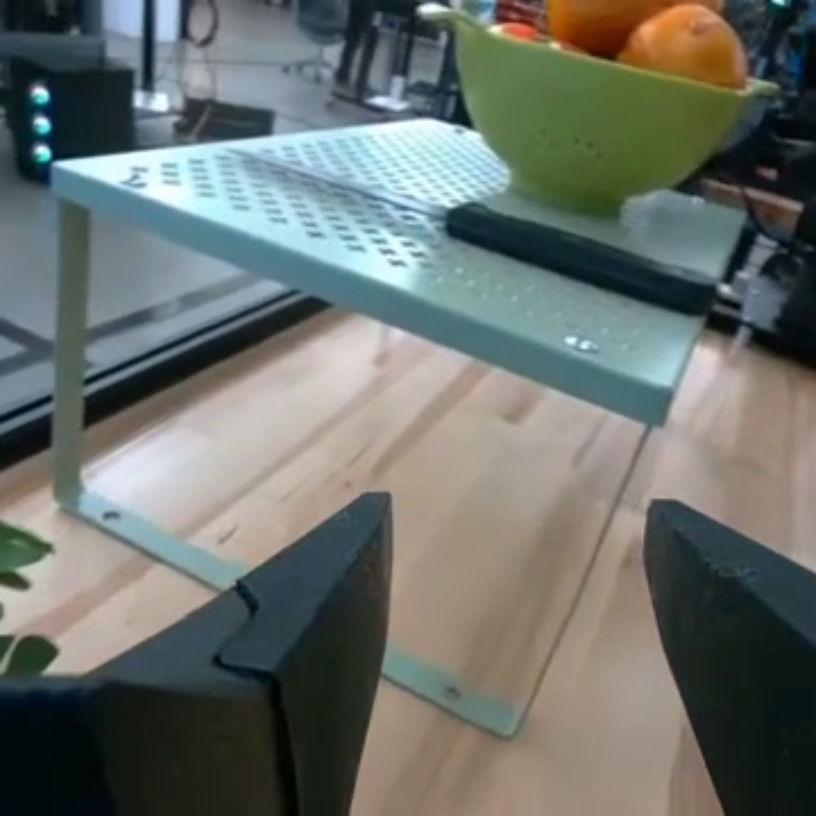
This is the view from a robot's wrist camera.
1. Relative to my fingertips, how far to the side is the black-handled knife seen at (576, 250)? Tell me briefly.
Should be 33 millimetres to the right.
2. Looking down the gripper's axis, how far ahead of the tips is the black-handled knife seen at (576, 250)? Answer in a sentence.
It's 179 millimetres.
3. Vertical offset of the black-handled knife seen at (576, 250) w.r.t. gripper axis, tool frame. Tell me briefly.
A correction of 20 millimetres up.
